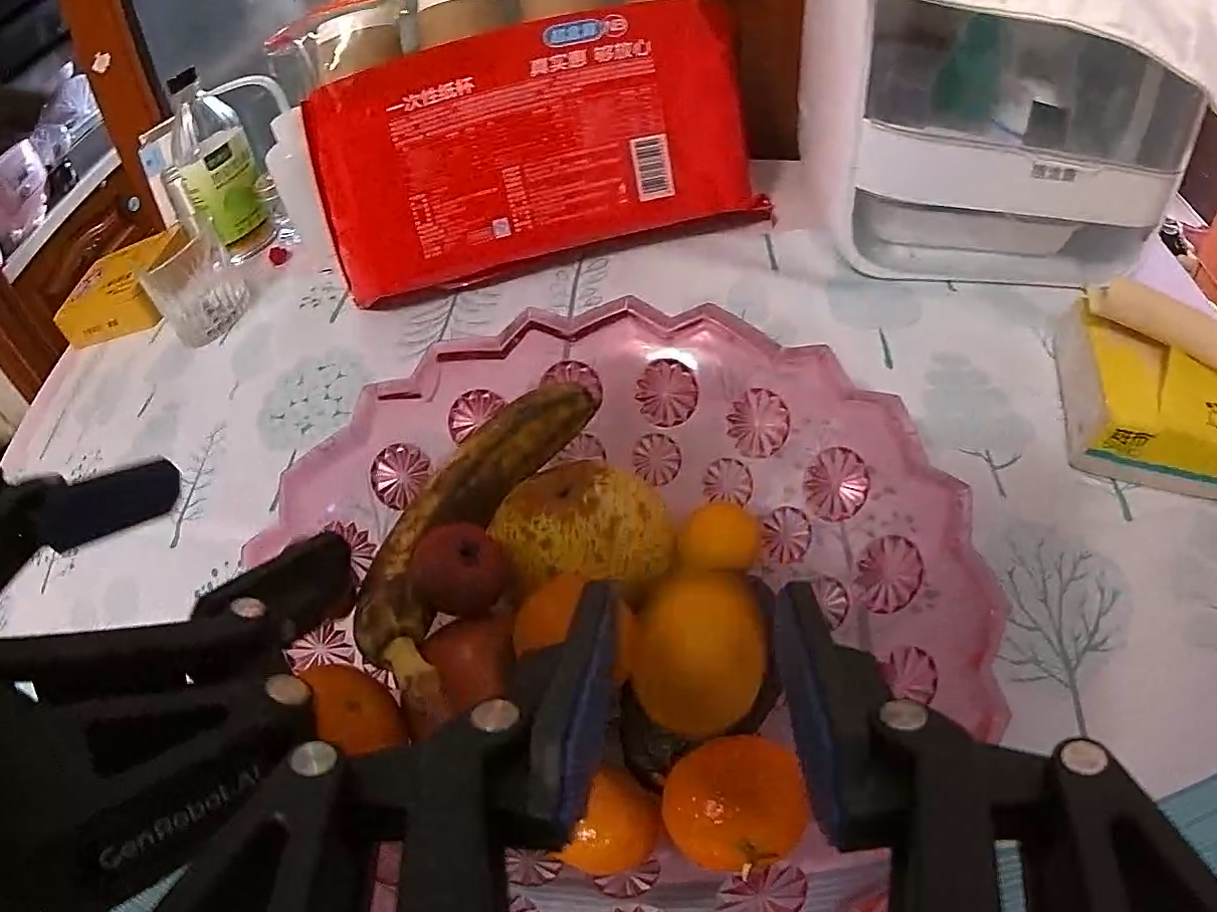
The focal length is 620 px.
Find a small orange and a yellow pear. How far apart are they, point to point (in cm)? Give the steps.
Small orange: pixel (719, 537), depth ~ 22.9 cm
Yellow pear: pixel (584, 515), depth ~ 21.0 cm
Gap in the image plane ~ 4.9 cm
Depth gap = 22.9 - 21.0 = 1.9 cm
Distance = sqrt(gap in the image plane**2 + depth gap**2) = sqrt(4.9**2 + 1.9**2) = 5.3 cm
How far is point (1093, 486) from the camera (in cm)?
28.0
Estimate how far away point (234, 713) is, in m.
0.07
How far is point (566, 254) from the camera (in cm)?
40.8
